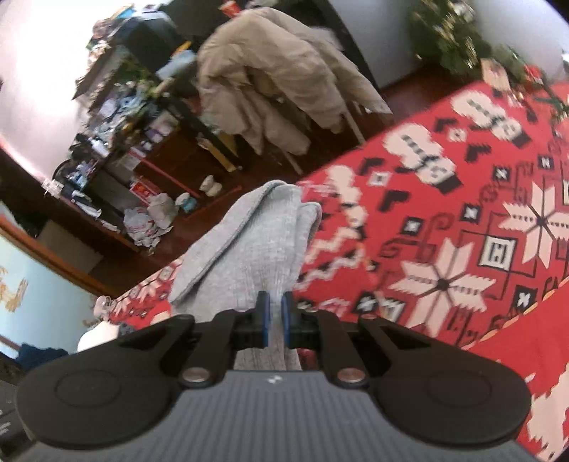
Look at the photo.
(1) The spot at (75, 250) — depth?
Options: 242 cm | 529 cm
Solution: 242 cm
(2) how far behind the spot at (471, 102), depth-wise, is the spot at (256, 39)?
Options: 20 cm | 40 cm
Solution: 40 cm
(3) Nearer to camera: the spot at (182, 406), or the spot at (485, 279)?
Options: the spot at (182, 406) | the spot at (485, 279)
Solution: the spot at (182, 406)
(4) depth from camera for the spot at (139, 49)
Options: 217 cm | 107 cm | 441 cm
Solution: 107 cm
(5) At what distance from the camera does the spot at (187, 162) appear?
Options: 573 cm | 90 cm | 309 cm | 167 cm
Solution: 167 cm
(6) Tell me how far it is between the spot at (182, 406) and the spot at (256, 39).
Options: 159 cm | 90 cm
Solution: 90 cm
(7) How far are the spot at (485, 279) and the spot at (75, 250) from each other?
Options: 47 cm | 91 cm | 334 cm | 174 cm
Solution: 334 cm
